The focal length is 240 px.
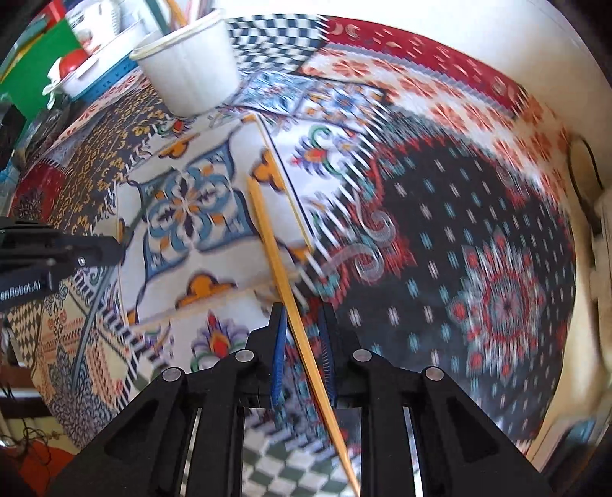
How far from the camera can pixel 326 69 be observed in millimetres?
191

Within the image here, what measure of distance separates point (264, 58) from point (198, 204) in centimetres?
20.3

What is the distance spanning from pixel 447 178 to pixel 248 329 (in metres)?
0.172

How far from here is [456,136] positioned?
0.156 meters

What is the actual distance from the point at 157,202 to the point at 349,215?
5.66 inches

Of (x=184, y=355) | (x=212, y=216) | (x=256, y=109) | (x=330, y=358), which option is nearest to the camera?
(x=330, y=358)

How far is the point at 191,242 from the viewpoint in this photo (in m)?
0.146

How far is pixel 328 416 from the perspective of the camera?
0.110 m

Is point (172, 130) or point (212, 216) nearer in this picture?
point (212, 216)

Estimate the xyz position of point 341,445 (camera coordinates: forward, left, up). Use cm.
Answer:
(10.3, -2.5, -11.4)

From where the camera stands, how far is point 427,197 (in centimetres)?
14.2

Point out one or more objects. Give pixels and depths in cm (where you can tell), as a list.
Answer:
- blue basket [103, 76]
- yellow chopstick [267, 229]: 14.4 cm
- white cup [191, 69]: 13.4 cm
- dark chopstick [90, 321]

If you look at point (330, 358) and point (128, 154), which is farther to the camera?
point (128, 154)

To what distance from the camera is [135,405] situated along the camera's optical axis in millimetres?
48

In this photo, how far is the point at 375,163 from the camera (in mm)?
152

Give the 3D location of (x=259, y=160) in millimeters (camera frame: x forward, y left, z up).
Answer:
(160, 28, 66)

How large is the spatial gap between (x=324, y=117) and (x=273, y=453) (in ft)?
0.795

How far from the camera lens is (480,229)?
5.19 inches
